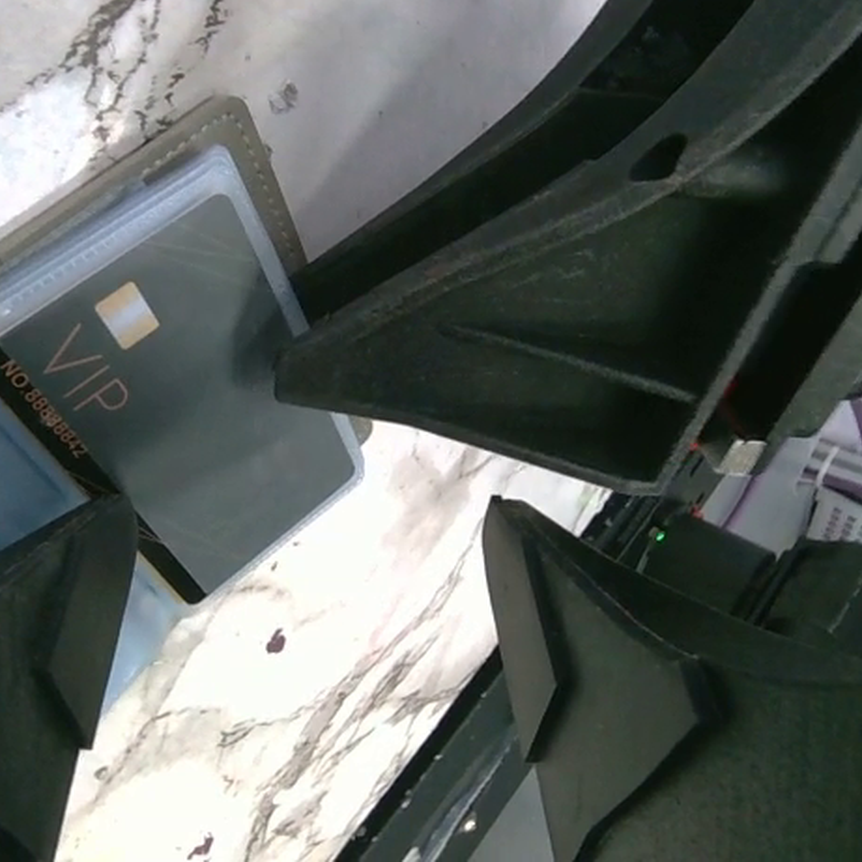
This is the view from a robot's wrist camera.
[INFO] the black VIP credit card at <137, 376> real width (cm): 5.3
